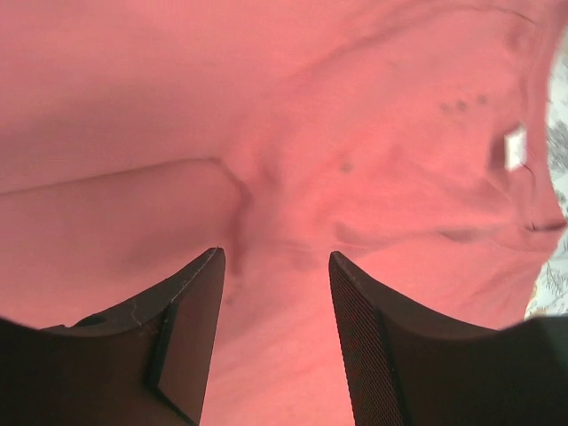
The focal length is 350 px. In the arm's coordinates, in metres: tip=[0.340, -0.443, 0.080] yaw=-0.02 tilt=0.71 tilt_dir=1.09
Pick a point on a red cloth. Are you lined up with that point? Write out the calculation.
Red cloth: at (282, 132)
Going straight down, the gripper lands at: (239, 224)
Error right in the image ≈ 0.026 m
Error up in the image ≈ 0.052 m
Image right, in the arm's axes = (cos(yaw), sin(yaw)) = (cos(-0.02), sin(-0.02)) = (1.000, -0.020)
Image up, in the arm's axes = (-sin(yaw), cos(yaw)) = (0.020, 1.000)
Move = error right * image right + error up * image up = 0.026 * (1.000, -0.020) + 0.052 * (0.020, 1.000) = (0.027, 0.051) m
Target = tip + move = (0.340, -0.443) + (0.027, 0.051) = (0.367, -0.392) m
Distance to move = sqrt(0.027^2 + 0.051^2) = 0.058 m
Lined up (within 0.02 m)? 0.058 >= 0.02, so no
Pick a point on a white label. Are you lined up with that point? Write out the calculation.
White label: at (516, 141)
Going straight down, the gripper lands at: (239, 224)
Error right in the image ≈ 0.208 m
Error up in the image ≈ 0.045 m
Image right, in the arm's axes = (cos(yaw), sin(yaw)) = (cos(-0.02), sin(-0.02)) = (1.000, -0.020)
Image up, in the arm's axes = (-sin(yaw), cos(yaw)) = (0.020, 1.000)
Move = error right * image right + error up * image up = 0.208 * (1.000, -0.020) + 0.045 * (0.020, 1.000) = (0.209, 0.041) m
Target = tip + move = (0.340, -0.443) + (0.209, 0.041) = (0.549, -0.402) m
Distance to move = sqrt(0.209^2 + 0.041^2) = 0.213 m
Lined up (within 0.02 m)? 0.213 >= 0.02, so no
